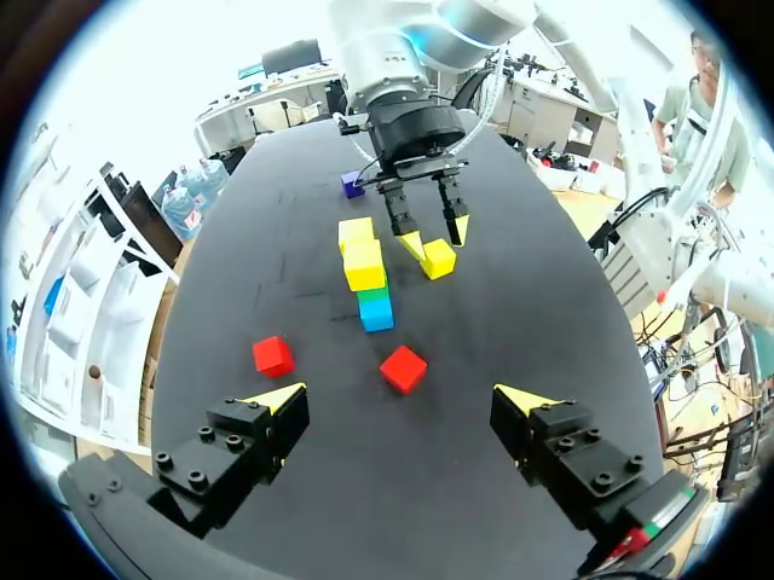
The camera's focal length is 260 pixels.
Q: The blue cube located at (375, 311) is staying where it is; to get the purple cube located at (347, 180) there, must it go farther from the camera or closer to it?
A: Closer
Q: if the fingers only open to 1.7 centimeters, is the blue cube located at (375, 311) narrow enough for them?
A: No
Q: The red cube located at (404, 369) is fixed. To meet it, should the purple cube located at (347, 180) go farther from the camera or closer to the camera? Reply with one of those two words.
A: Closer
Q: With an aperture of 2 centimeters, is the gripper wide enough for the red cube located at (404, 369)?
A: No
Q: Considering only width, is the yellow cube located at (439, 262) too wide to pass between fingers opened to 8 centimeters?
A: No
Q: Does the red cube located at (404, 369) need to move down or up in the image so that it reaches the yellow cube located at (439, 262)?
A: Up
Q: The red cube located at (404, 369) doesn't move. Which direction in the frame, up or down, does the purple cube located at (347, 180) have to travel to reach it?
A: Down
